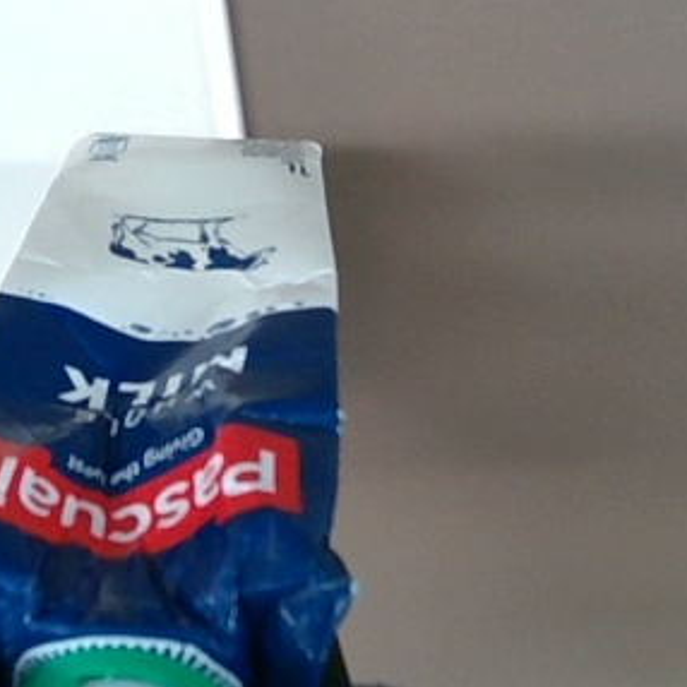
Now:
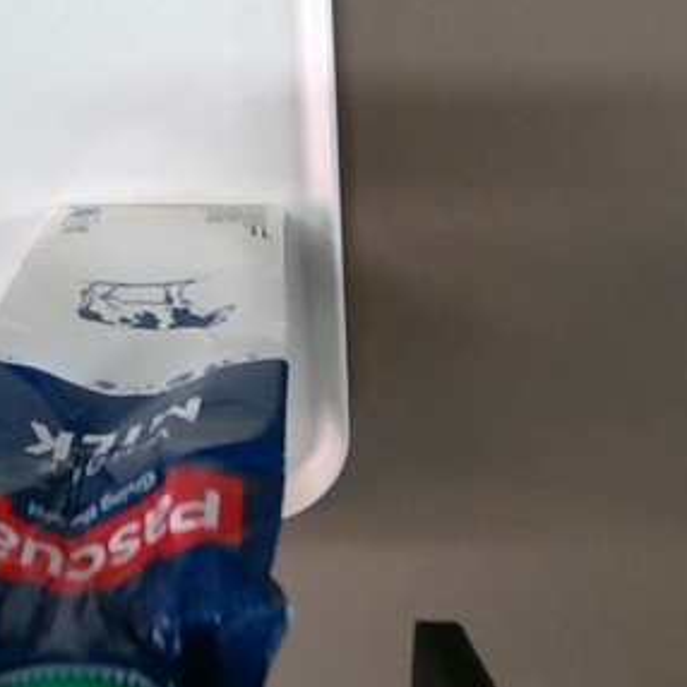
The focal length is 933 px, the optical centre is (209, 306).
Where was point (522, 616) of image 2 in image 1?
[427, 490]
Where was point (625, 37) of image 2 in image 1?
[446, 28]
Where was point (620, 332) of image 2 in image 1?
[473, 252]
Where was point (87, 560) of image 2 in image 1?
moved
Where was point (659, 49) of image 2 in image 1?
[473, 35]
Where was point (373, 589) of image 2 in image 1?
hidden
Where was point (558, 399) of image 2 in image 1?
[433, 309]
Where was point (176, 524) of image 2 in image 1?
moved
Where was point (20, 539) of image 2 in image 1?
moved
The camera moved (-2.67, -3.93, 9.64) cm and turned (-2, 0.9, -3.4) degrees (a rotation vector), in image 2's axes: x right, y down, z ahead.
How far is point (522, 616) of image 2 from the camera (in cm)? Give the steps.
Same point in image 1: (427, 490)
Lens distortion: small
Without the rotation = (427, 490) rotated by (2, -0.9, 3.4) degrees = (400, 468)
Shift in y = 468 − 616 = -148 px
Pixels from centre = 468 − 306 = 162 px
Depth = (focal length × move down − pixels from centre × move ahead) ÷ shift = (933 × (-3.93) − 162 × 9.64) ÷ (-148) = (-3666.69 − 1561.68) ÷ (-148) = -5228.37 ÷ (-148) = 35.3 cm
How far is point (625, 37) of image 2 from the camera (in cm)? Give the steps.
Same point in image 1: (446, 28)
Lens distortion: small
Without the rotation = (446, 28) rotated by (2, -0.9, 3.4) degrees = (450, 8)
Shift in x = 450 − 625 = -175 px
Pixels from centre = 450 − 209 = 241 px
Depth = (focal length × move right − pixels from centre × move ahead) ÷ shift = (933 × (-2.67) − 241 × 9.64) ÷ (-175) = (-2491.11 − 2323.24) ÷ (-175) = -4814.35 ÷ (-175) = 27.5 cm
